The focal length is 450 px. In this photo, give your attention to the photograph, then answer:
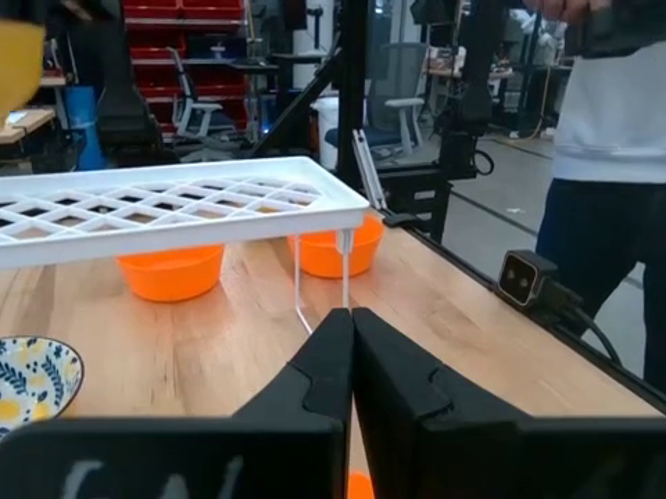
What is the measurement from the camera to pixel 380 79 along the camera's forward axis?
3.527 metres

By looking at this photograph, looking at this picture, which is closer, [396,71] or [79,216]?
[79,216]

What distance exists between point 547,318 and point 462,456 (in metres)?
0.437

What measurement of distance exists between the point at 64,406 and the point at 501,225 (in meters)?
2.512

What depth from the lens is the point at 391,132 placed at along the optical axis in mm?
3555

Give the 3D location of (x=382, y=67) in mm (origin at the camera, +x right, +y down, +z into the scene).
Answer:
(375, -1407, 3490)

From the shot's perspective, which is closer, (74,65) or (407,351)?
(407,351)

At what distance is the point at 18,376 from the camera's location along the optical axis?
296 millimetres

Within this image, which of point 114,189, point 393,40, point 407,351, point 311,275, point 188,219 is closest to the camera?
point 407,351

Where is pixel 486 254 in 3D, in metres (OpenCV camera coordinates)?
(0.717, 0.023, 2.143)

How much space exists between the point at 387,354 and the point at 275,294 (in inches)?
15.90

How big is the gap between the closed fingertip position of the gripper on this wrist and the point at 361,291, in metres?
0.372

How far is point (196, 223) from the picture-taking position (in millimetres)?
240

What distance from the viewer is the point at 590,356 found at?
400 mm

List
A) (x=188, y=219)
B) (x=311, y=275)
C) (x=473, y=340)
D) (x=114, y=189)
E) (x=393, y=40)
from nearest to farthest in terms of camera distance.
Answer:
1. (x=188, y=219)
2. (x=114, y=189)
3. (x=473, y=340)
4. (x=311, y=275)
5. (x=393, y=40)

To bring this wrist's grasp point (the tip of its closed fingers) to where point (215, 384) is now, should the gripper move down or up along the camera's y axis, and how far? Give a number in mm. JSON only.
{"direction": "down", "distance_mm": 85}

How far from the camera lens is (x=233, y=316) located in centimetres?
43.3

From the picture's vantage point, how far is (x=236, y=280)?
0.499 m

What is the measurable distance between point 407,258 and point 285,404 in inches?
20.22

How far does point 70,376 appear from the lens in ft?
0.915

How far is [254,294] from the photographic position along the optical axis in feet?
1.546

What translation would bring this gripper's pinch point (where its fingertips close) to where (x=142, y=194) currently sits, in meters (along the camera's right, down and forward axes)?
(-0.137, -0.058, 0.194)

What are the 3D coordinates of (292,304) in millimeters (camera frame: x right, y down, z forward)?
(-43, 56, 460)

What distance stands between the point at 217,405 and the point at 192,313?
13.3cm

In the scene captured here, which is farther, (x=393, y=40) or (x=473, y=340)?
(x=393, y=40)

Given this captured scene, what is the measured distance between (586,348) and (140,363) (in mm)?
385

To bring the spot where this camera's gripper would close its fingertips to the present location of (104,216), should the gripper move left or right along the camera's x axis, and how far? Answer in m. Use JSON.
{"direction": "left", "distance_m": 0.142}
